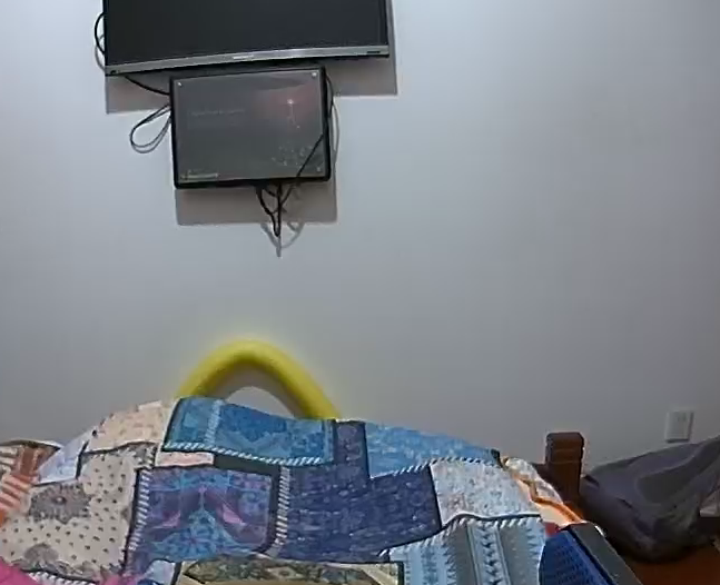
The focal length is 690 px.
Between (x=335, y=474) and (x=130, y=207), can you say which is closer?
(x=335, y=474)

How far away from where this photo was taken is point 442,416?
1853mm

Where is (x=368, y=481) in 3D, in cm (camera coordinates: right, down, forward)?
(1.6, 25.3, 90.8)

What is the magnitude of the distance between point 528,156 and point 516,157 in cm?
3.2

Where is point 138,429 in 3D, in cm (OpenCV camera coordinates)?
(-33.7, 21.0, 100.1)

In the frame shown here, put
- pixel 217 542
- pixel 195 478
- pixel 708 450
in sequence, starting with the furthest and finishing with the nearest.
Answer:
pixel 708 450
pixel 195 478
pixel 217 542

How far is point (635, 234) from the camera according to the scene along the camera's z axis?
1.81 m

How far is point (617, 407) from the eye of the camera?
188.3cm

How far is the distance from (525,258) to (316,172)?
59.5 cm

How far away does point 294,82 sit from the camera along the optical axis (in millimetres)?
1641

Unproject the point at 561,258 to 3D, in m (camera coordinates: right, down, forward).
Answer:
(0.546, -0.096, 1.809)

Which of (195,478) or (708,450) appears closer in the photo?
(195,478)

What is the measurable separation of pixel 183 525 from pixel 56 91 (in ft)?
4.40

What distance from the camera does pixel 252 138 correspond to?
165.4cm

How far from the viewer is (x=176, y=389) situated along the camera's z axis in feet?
5.91

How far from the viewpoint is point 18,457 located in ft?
3.84

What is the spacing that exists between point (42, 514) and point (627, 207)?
5.295 feet

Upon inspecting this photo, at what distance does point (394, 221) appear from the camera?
1.77 m

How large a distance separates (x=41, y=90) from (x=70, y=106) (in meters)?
0.10

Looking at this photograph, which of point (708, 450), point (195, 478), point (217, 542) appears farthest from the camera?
point (708, 450)

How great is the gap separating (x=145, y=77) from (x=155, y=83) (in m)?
0.03

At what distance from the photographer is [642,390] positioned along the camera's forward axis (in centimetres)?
188.0

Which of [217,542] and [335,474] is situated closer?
[217,542]
